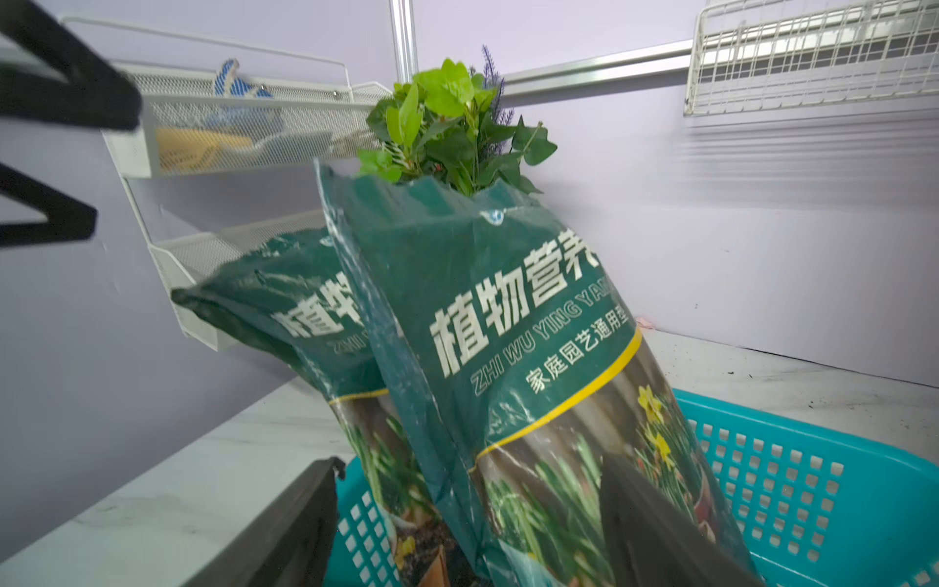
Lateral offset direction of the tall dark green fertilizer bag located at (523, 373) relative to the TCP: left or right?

Right

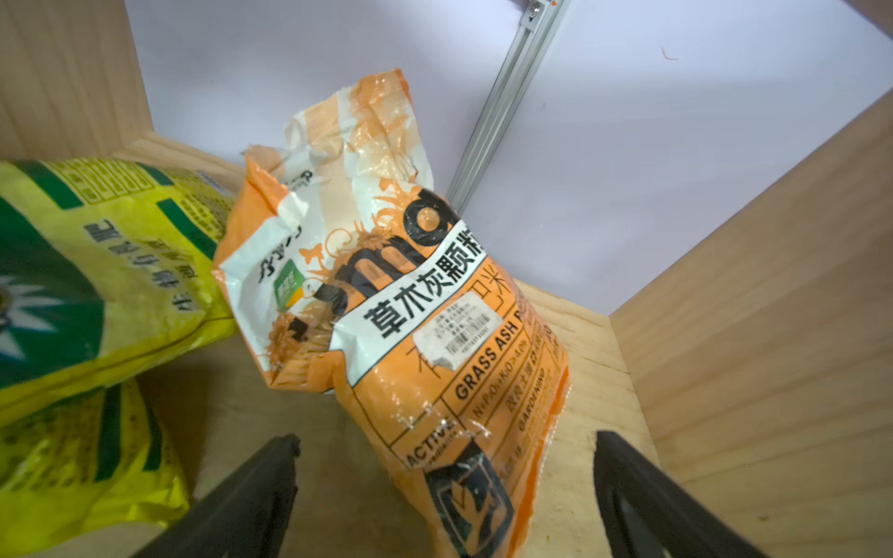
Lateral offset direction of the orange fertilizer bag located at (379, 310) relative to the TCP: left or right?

Left

